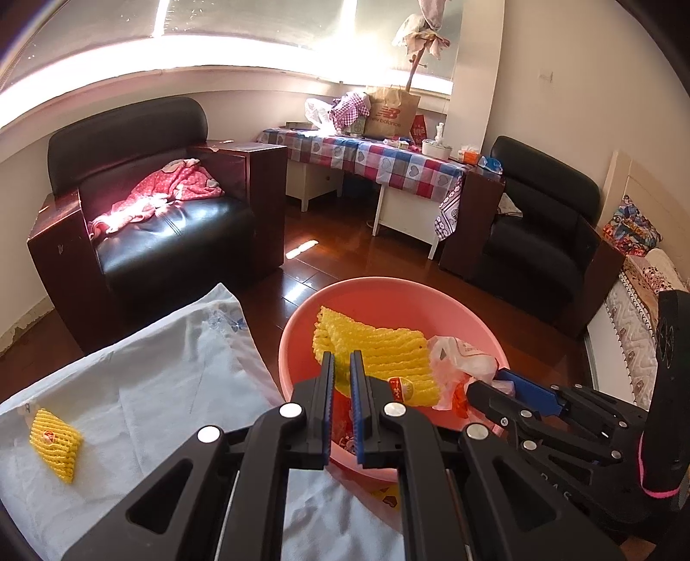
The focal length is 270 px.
am i right that the surface at (127, 293) is further from camera than the surface at (519, 434) Answer: Yes.
In three-dimensional space, how far apart are the surface at (472, 382) and the surface at (127, 293)? Answer in cm. Answer: 79.6 cm.
Tell me the distance from the viewpoint to the surface at (537, 328). Answer in cm. Answer: 105.2 cm.
